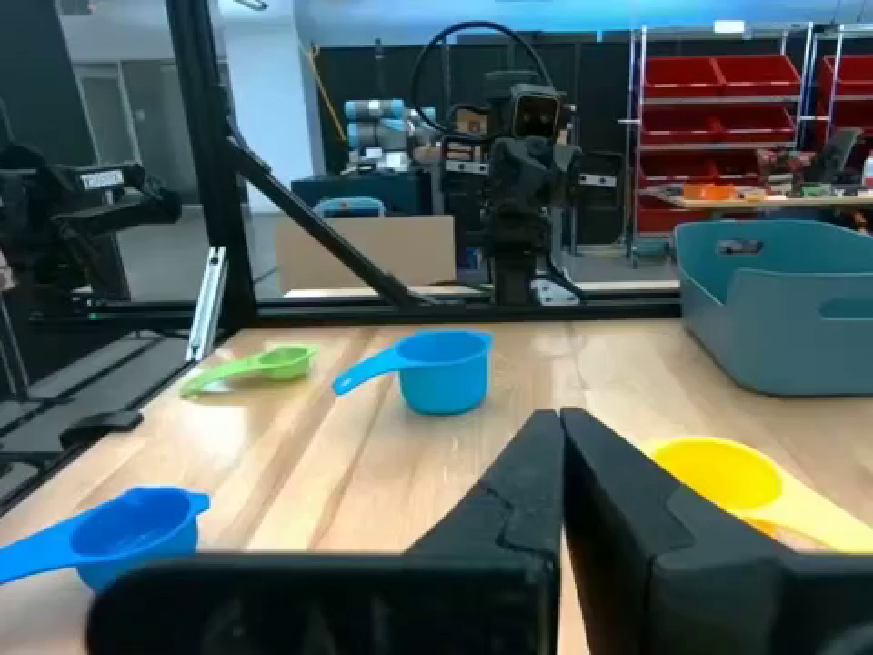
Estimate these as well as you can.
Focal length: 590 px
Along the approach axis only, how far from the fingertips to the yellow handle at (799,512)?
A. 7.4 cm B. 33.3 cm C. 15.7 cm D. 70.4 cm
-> C.
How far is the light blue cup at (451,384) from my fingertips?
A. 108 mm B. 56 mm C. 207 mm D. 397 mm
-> D.
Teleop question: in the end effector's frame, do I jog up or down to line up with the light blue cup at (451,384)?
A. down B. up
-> A.
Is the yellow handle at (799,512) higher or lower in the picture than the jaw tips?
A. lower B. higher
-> A.
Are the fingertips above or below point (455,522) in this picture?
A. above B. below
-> A.
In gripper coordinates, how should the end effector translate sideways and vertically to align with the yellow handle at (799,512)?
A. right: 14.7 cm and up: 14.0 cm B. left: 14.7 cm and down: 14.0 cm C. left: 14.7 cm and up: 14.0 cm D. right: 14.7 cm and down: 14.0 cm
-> D.
